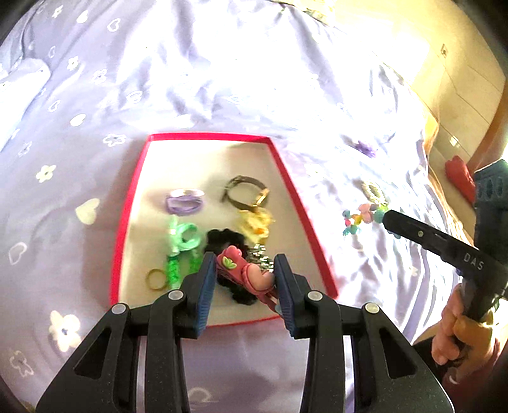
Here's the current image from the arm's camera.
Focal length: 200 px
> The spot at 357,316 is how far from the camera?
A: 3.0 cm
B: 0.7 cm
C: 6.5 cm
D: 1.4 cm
C: 6.5 cm
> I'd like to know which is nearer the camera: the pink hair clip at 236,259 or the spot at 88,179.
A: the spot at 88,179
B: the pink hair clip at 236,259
B: the pink hair clip at 236,259
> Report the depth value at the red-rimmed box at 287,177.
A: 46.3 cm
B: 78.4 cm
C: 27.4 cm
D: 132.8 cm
C: 27.4 cm
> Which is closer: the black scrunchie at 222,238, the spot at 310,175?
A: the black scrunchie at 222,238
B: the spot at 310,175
A: the black scrunchie at 222,238
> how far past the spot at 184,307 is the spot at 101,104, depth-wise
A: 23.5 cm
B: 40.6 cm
A: 23.5 cm
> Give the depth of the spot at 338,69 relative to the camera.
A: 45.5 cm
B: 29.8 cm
A: 45.5 cm
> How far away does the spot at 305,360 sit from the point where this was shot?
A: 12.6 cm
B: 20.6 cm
A: 12.6 cm
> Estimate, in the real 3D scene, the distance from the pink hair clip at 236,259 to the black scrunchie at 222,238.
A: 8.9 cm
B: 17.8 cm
A: 8.9 cm
